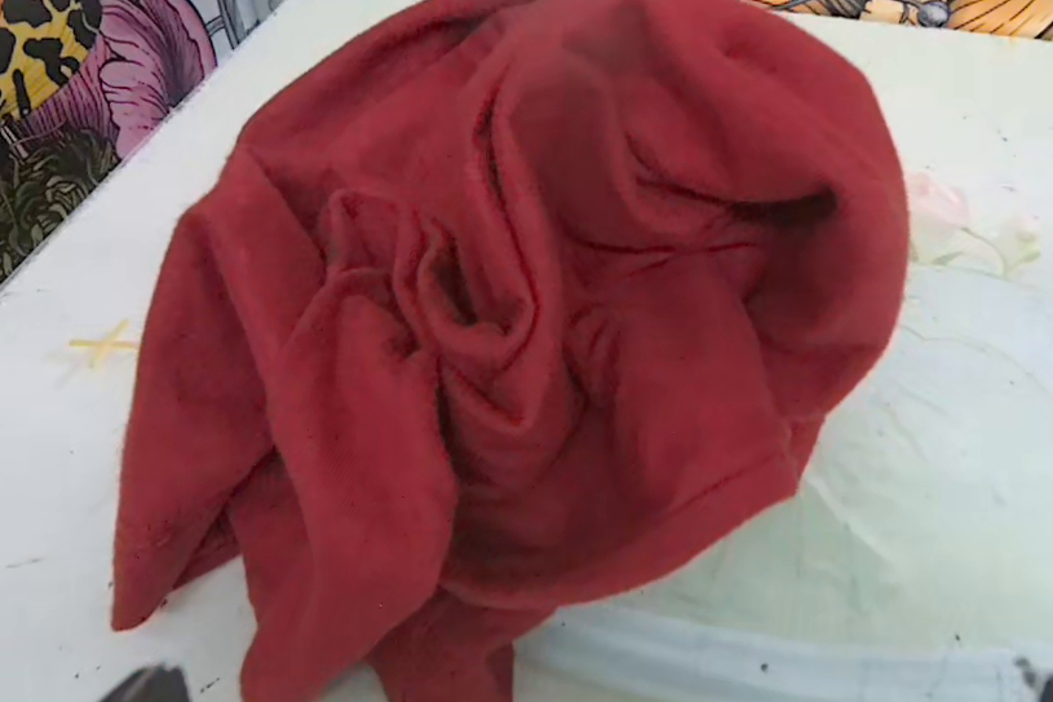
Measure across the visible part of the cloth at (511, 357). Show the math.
Physical span ~ 13.1 cm
Edges: (222, 172), (753, 512)
Span in pixels = sqrt((753 - 222)**2 + (512 - 172)**2) = 631 px
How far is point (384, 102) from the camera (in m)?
0.26
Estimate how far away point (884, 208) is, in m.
0.16
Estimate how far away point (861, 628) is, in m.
0.20
